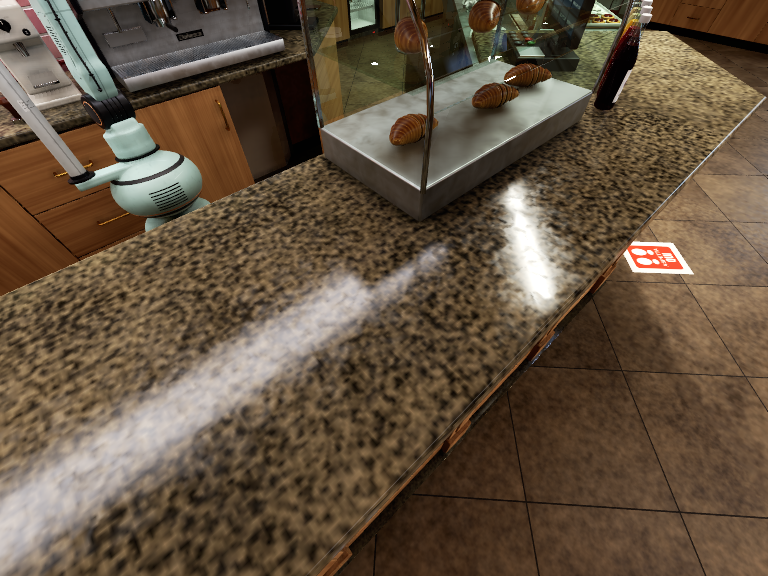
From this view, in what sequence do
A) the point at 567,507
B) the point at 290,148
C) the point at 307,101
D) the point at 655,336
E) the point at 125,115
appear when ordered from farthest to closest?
the point at 290,148, the point at 307,101, the point at 655,336, the point at 567,507, the point at 125,115

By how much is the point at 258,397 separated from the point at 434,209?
51.3cm

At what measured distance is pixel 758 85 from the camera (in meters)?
3.810

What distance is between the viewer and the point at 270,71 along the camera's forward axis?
8.101 feet

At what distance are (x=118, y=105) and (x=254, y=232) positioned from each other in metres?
0.984

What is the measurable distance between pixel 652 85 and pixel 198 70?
1.916 m

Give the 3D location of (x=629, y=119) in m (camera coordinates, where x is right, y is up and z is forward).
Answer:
(0.750, 0.515, 1.017)

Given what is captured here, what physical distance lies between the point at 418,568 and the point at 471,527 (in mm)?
247

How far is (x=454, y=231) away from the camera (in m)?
0.715

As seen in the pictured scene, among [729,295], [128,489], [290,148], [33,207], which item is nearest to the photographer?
[128,489]

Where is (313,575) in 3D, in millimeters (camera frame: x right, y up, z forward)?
(-80, -326, 377)

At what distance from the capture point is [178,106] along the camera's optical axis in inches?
63.31

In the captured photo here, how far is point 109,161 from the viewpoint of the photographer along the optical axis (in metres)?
1.554

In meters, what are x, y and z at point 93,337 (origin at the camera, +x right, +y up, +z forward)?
(-0.491, -0.084, 0.562)

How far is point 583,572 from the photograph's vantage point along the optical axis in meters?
1.214

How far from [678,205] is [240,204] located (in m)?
3.103

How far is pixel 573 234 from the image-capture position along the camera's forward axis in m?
0.705

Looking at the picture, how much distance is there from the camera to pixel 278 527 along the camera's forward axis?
39.8cm

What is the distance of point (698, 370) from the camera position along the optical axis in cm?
169.0

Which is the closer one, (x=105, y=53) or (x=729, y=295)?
(x=105, y=53)

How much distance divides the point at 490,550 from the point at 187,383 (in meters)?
1.327

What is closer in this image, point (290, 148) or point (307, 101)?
point (307, 101)
